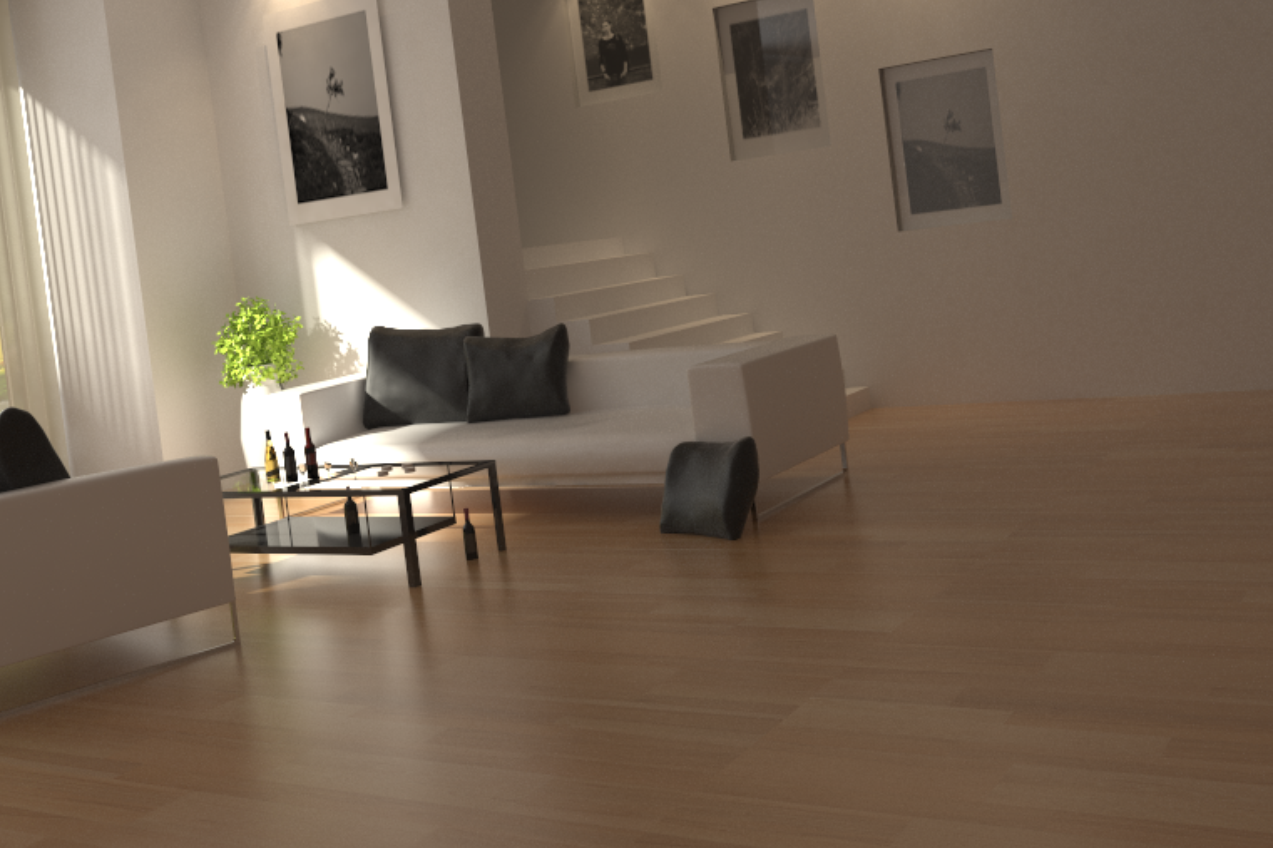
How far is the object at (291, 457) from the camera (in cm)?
708.0
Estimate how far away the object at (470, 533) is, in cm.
684.6
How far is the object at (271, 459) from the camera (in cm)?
713.9
